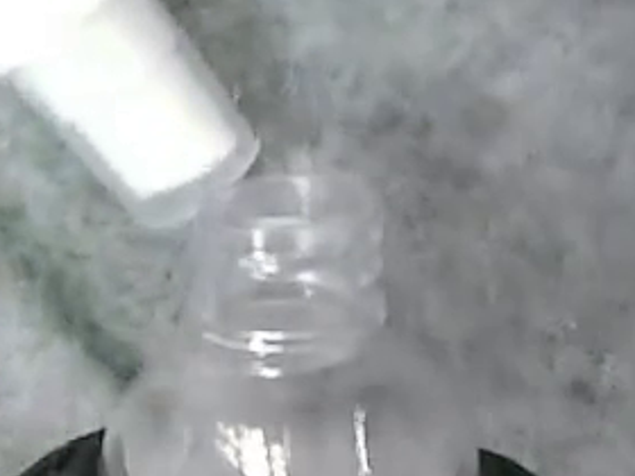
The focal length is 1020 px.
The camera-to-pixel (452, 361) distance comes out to 14.2 cm.
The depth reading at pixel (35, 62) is 11.3 cm.
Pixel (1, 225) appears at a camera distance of 13.6 cm.
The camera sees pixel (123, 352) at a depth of 14.0 cm.
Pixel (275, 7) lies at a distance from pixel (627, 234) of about 5.5 cm.
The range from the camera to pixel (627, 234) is 13.8 cm.
